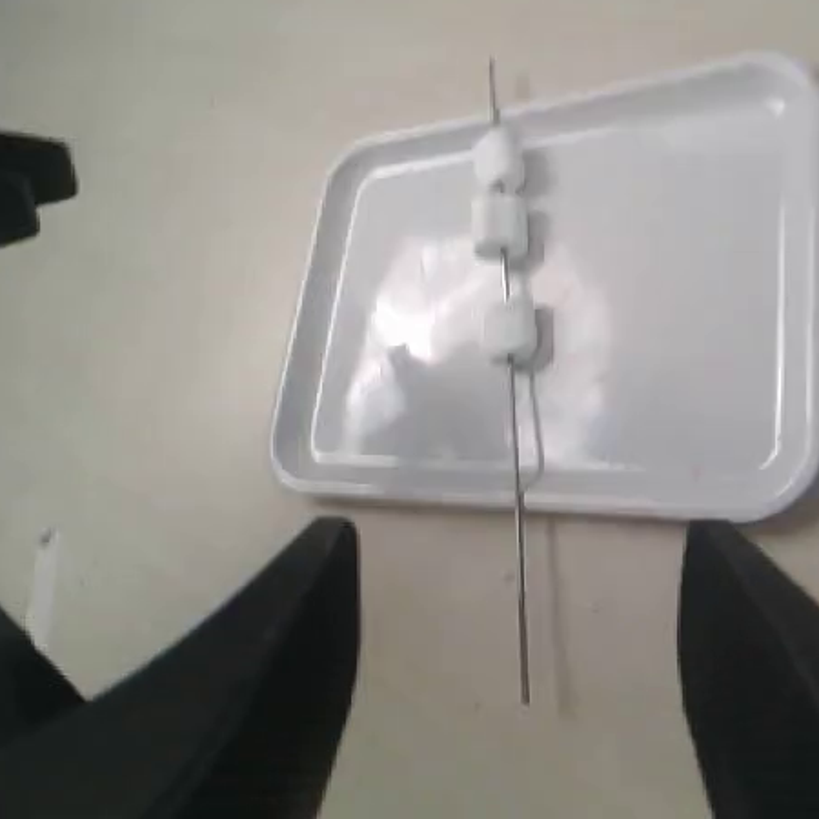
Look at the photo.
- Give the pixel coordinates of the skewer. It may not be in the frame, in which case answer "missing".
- (521, 583)
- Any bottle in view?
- no
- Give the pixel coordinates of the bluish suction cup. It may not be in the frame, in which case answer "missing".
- missing
